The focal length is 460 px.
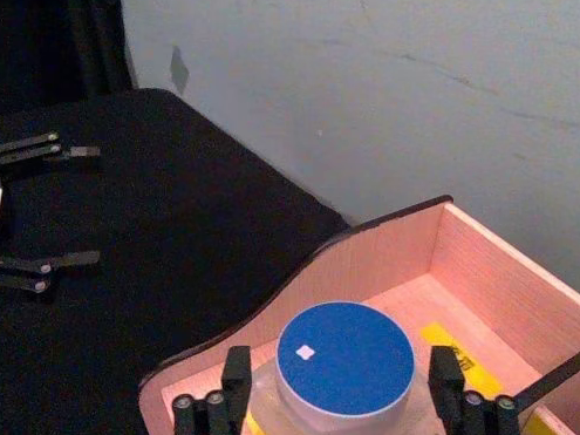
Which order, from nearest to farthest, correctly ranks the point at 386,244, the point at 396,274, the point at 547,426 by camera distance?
the point at 547,426
the point at 386,244
the point at 396,274

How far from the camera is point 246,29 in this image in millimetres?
513

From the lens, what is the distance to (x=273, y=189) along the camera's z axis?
0.528 m

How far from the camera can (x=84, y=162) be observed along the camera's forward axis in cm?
30.2

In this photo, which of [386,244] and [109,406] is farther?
[109,406]

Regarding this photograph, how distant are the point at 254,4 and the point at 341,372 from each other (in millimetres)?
435

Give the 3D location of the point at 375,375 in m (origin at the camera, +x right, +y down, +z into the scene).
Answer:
(0.027, 0.050, 0.145)

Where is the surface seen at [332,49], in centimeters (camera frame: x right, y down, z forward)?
(3.8, -14.9, 40.7)

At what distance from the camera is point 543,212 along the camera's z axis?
291 millimetres

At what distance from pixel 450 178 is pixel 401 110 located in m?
0.068

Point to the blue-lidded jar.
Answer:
(343, 373)

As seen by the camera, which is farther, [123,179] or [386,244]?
[123,179]

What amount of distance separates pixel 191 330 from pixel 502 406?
27.8 centimetres

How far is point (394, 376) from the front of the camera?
144 mm

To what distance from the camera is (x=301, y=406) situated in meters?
0.143

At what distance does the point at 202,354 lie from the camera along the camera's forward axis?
0.754ft

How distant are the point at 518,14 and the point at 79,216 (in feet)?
1.423

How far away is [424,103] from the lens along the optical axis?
34.2 cm
